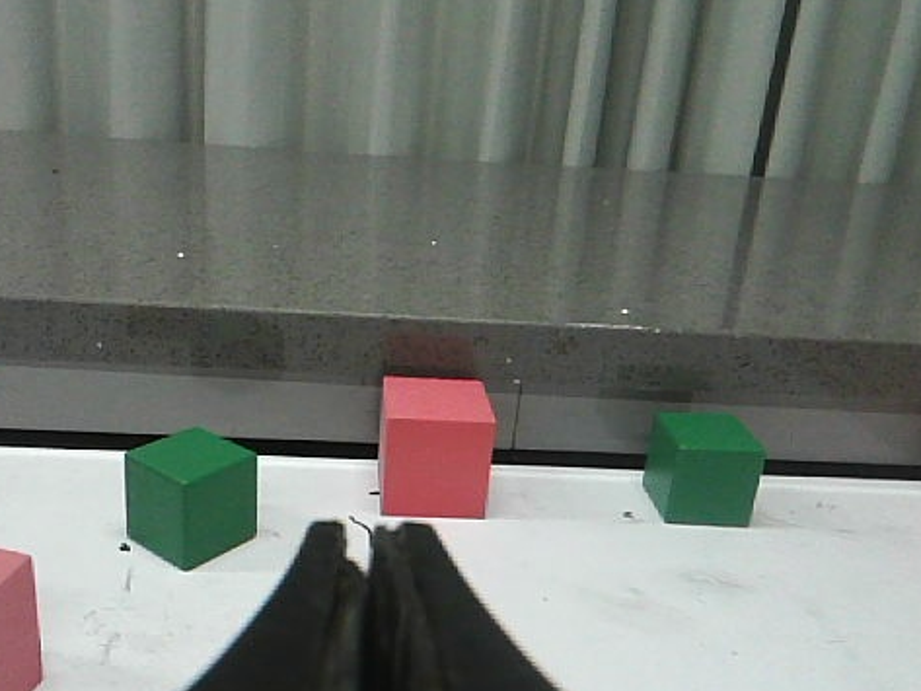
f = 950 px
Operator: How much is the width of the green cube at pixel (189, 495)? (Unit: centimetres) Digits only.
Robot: 6.5
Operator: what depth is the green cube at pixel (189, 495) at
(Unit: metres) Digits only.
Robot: 0.457
